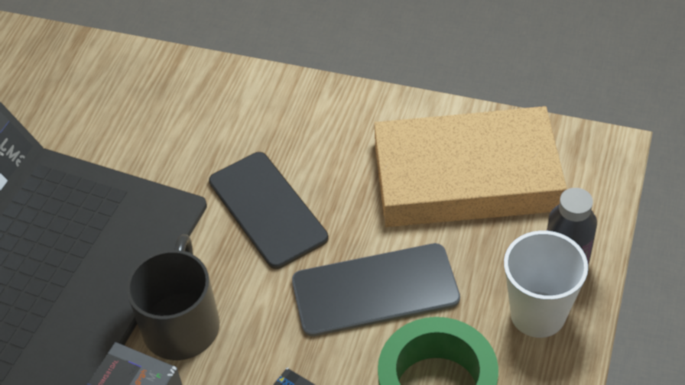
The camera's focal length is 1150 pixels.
In this image, the depth of the box at (468, 166) is roughly 119.5 centimetres.
The mug at (171, 295) and the phone at (374, 289) are 20.4 centimetres apart.
The camera is separated from the mug at (171, 295) by 115.3 centimetres.
distance from the spot at pixel (520, 325) to the spot at pixel (375, 158) is roughly 26.3 centimetres
